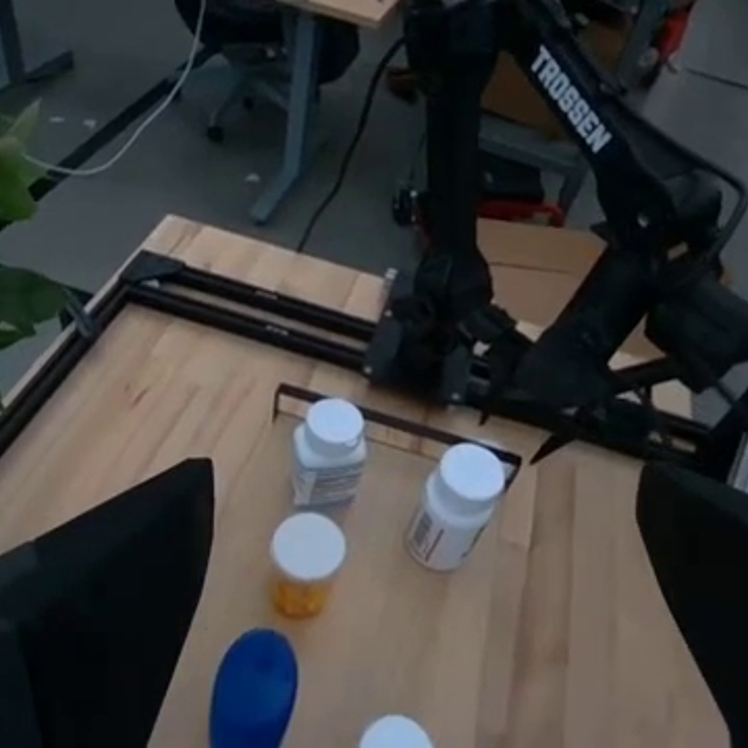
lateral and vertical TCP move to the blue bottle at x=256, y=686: left: 7.0 cm / down: 19.6 cm
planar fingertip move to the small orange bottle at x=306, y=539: left: 5.5 cm / down: 17.8 cm
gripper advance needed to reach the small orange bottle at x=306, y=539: 25.9 cm
